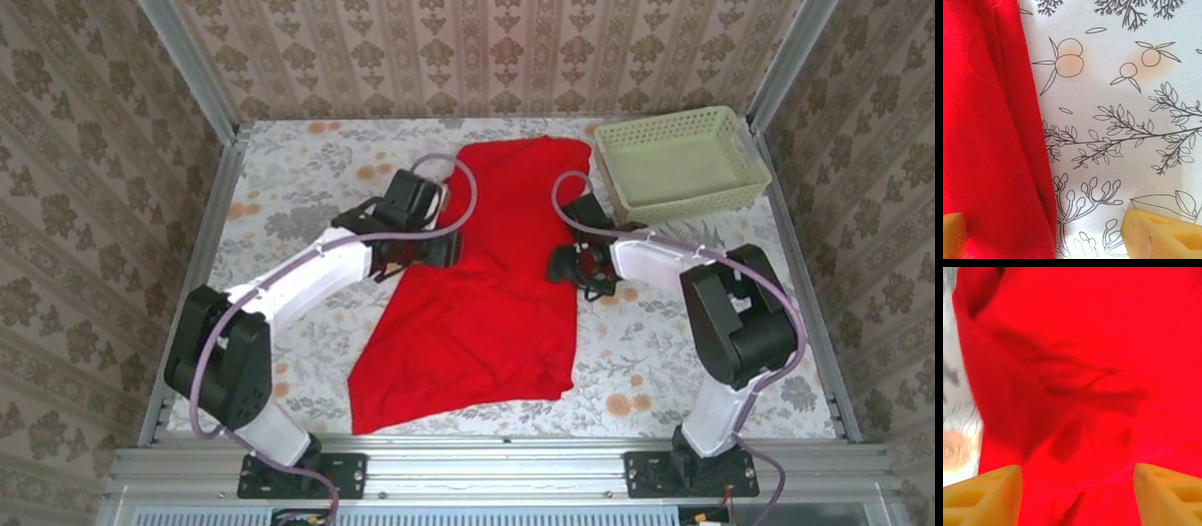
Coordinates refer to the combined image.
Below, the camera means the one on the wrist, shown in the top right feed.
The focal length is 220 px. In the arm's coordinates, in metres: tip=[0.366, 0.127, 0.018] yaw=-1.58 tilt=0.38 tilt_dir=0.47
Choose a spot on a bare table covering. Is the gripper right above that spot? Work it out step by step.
Bare table covering: pixel (1133, 114)
Where the gripper would land: (1046, 221)
Offset right in the picture ≈ 0.035 m
Offset up in the picture ≈ 0.044 m
Picture right, in the arm's axes = (cos(yaw), sin(yaw)) = (cos(-1.58), sin(-1.58)) = (-0.009, -1.000)
Picture up, in the arm's axes = (-sin(yaw), cos(yaw)) = (1.000, -0.009)
Move = offset right × picture right + offset up × picture up = 0.035 × (-0.009, -1.000) + 0.044 × (1.000, -0.009) = (0.044, -0.035) m
Target = tip + move = (0.366, 0.127) + (0.044, -0.035) = (0.410, 0.092) m
Distance to move = √(0.044² + (-0.035)²) = 0.056 m
Lined up (within 0.02 m)? 0.056 ≥ 0.02, so no
